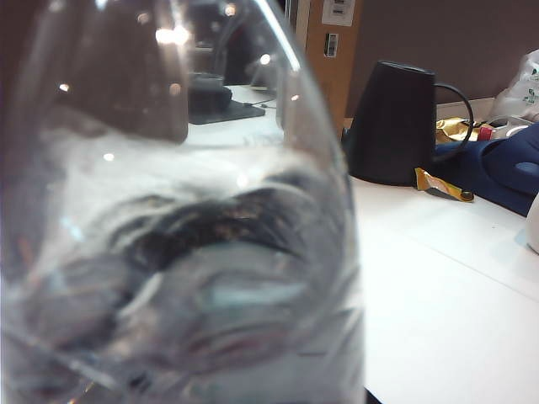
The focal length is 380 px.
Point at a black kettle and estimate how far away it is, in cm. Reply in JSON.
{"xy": [390, 140], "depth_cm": 57.2}
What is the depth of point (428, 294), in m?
0.346
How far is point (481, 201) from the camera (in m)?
0.551
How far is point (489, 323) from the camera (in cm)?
31.4
